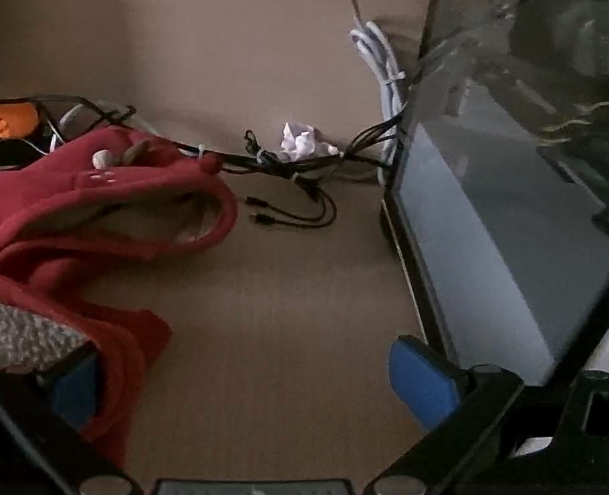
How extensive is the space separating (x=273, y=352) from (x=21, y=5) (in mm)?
439

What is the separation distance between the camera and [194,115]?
20.46 inches

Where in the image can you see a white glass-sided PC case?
(581, 108)

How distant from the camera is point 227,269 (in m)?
0.411

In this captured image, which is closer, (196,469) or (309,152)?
(196,469)

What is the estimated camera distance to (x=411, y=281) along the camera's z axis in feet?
1.396

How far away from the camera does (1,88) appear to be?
0.477 metres

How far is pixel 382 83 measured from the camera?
0.501m

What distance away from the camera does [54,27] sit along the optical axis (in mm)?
449

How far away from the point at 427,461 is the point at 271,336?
29.7 cm

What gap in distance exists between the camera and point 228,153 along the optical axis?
542 millimetres

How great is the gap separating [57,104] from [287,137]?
25.7cm

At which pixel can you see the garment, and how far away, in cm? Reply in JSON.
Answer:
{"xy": [33, 228], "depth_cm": 31.6}

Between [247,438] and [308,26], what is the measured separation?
1.273 ft

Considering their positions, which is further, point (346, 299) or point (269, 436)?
point (346, 299)

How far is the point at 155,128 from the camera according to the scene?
523mm

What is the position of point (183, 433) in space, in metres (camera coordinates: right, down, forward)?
(-0.071, 0.112, 0.283)

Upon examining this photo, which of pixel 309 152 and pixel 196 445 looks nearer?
pixel 196 445

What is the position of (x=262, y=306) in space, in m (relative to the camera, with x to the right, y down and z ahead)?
(-0.032, 0.045, 0.384)
